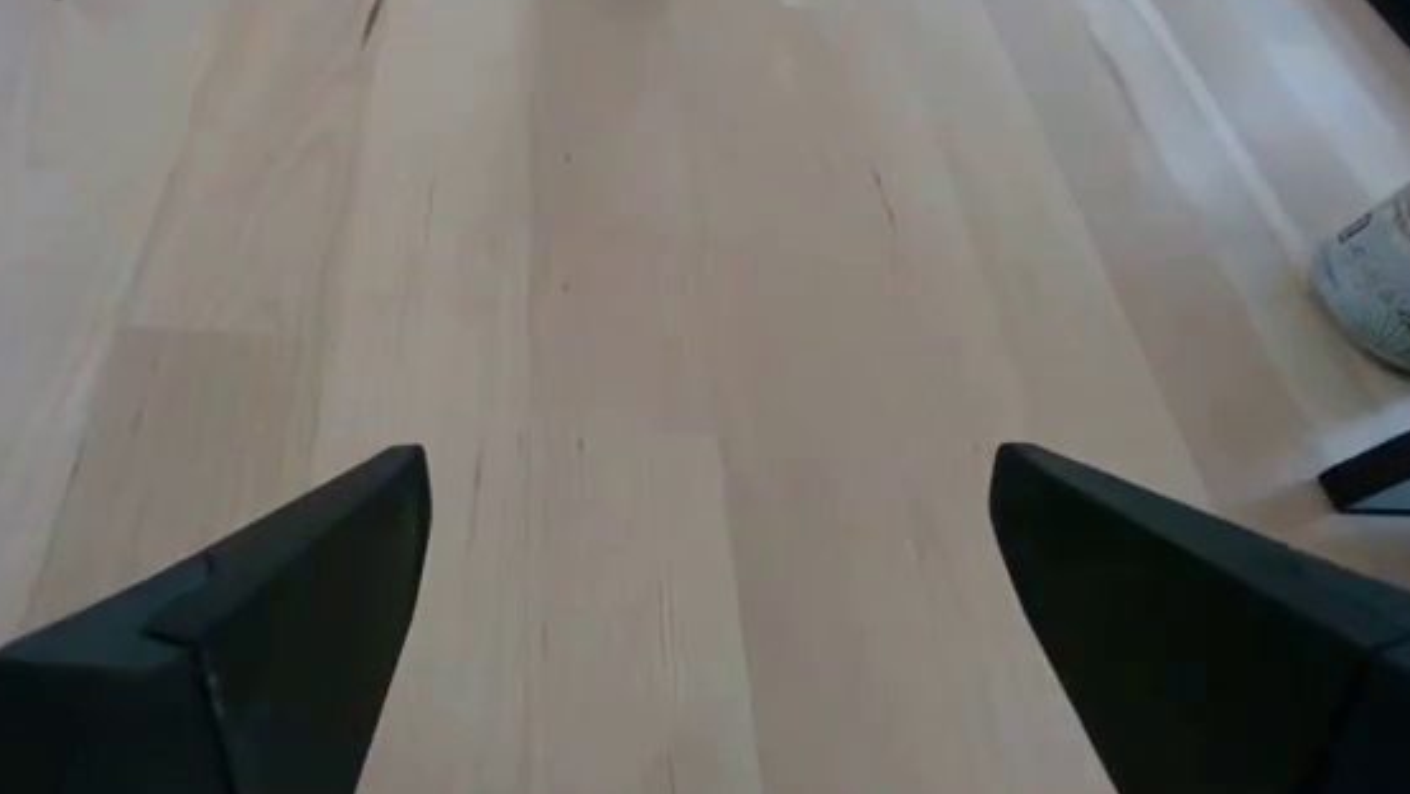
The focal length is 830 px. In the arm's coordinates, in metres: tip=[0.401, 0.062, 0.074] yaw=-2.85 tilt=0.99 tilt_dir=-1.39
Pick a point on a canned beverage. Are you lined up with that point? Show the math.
Canned beverage: pixel (1380, 273)
Going straight down, the gripper lands at: (615, 649)
Gap right in the picture: about 0.241 m
Gap up in the picture: about 0.123 m
Picture right, in the arm's axes = (cos(yaw), sin(yaw)) = (cos(-2.85), sin(-2.85)) = (-0.958, -0.287)
Picture up, in the arm's axes = (-sin(yaw), cos(yaw)) = (0.287, -0.958)
Move = gap right * picture right + gap up * picture up = 0.241 * (-0.958, -0.287) + 0.123 * (0.287, -0.958) = (-0.196, -0.187) m
Goal = tip + move = (0.401, 0.062) + (-0.196, -0.187) = (0.205, -0.125) m
Length of the move = sqrt((-0.196)^2 + (-0.187)^2) = 0.271 m
Lined up (within 0.02 m)? 0.271 >= 0.02, so no
